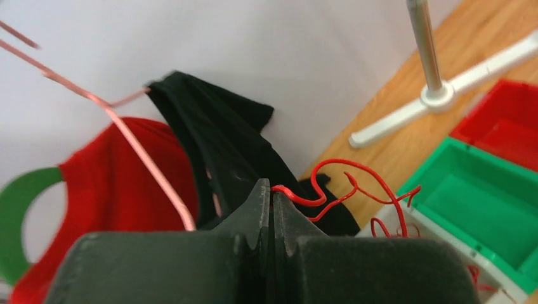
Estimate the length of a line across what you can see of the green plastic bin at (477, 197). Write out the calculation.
True size ≈ 12.0 cm
Opposite edges: (464, 242), (522, 167)
Apparent size = √((522 - 464)² + (242 - 167)²) = 95 px
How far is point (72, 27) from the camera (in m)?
0.340
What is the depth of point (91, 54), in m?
0.362
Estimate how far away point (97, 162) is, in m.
0.285
